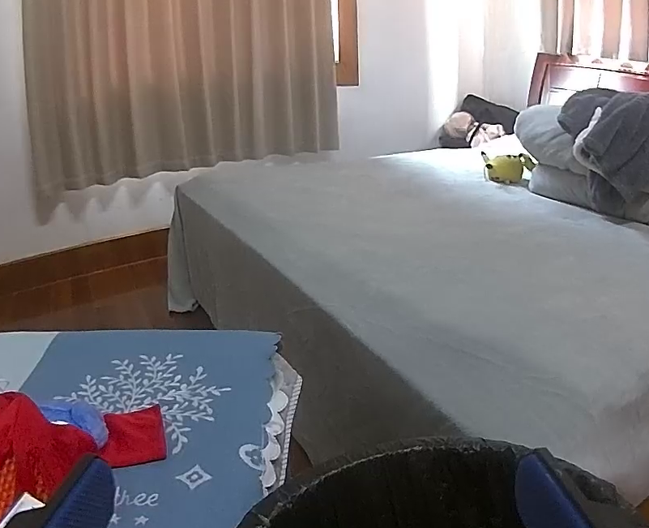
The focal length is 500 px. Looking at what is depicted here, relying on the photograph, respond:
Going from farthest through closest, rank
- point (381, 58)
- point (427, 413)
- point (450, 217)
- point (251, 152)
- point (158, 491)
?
point (381, 58) > point (251, 152) > point (450, 217) > point (427, 413) > point (158, 491)

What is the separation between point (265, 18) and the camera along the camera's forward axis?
221.5 centimetres

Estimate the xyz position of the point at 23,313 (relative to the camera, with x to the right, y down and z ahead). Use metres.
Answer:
(-1.347, 0.194, 1.937)

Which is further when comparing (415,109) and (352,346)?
(415,109)

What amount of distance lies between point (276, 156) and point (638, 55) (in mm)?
1948

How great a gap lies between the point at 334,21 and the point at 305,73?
0.354 metres

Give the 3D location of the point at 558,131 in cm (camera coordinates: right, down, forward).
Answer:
(76.7, -44.9, 147.7)

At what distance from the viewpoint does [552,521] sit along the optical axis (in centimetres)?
8.8

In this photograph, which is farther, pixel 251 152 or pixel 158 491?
pixel 251 152

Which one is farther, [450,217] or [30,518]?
[450,217]

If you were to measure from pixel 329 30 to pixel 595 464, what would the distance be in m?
2.387

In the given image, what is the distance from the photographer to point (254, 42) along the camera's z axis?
222.3cm

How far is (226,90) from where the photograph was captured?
2246mm

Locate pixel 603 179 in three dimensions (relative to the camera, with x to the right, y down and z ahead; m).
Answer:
(0.842, -0.273, 1.332)

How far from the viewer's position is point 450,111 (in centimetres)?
307.2

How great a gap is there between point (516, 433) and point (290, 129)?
7.052ft

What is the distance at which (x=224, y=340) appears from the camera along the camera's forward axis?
63.9cm

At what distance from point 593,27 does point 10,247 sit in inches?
123.63

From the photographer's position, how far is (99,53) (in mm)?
1908

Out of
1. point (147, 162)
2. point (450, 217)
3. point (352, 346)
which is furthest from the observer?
point (147, 162)

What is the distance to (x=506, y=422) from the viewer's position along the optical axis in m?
0.555

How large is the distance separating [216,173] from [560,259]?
129.1cm

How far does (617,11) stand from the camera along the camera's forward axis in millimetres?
2024
